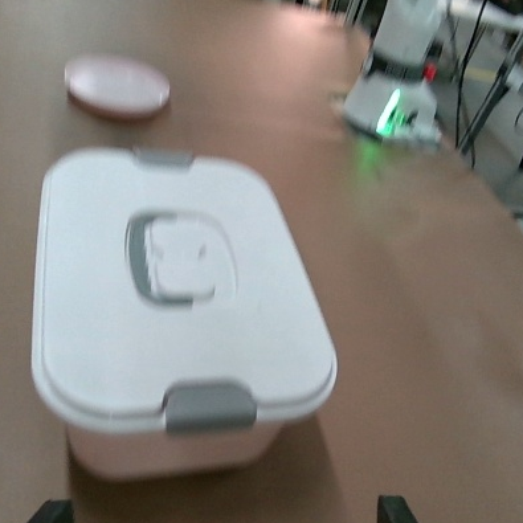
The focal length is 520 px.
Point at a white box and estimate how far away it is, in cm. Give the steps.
Pixel: (182, 339)
Endpoints: (33, 313), (321, 313)
Size in the image = 321 - 33 = 288 px
Actual size ~ 23.7 cm
Depth = focal length * actual size / size in the image = 520 * 23.7 / 288 = 42.8 cm
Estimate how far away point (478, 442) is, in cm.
60.3
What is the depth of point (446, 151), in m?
1.139
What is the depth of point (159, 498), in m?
0.469
